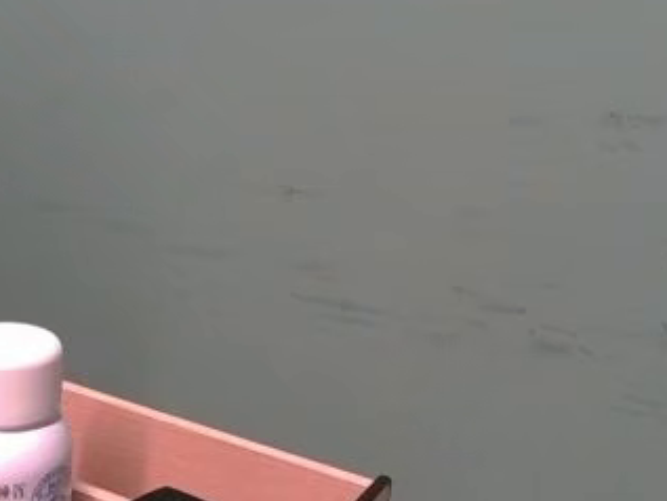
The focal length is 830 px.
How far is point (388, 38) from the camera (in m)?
0.434
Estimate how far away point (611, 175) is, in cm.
40.6
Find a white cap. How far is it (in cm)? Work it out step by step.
Location: (3, 365)
Edge pixels: (6, 323), (6, 428)
Size in pixels = 428 - 323 = 105 px
Real size ≈ 3.7 cm
Depth = focal length · real size / size in pixels = 830 · 3.7 / 105 = 29.2 cm
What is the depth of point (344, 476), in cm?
33.2
